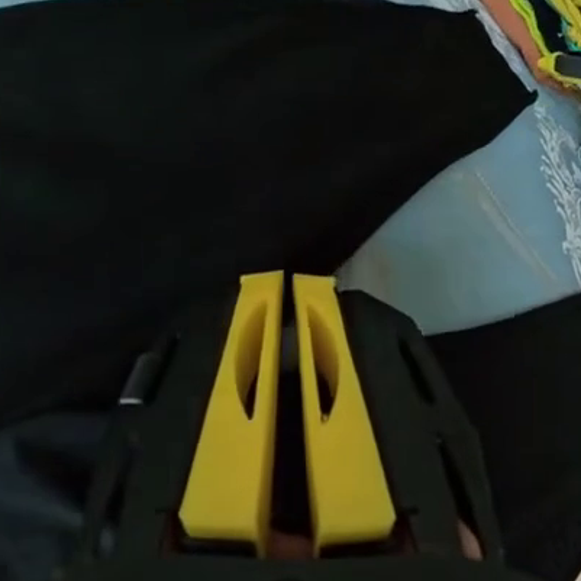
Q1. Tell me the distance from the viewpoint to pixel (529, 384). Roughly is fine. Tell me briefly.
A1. Roughly 27 centimeters from the viewpoint.

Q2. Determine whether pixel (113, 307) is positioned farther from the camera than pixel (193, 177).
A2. nope

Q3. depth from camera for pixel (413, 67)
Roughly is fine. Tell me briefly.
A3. 34 centimeters or so.

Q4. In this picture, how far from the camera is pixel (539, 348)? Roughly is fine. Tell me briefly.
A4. Around 29 centimeters.

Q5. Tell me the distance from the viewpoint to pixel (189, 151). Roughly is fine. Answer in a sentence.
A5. The depth is 20 centimeters.

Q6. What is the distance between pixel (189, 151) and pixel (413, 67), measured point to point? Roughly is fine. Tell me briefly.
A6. About 25 centimeters.

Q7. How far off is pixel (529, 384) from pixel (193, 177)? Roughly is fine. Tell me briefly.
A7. Best guess: 27 centimeters.

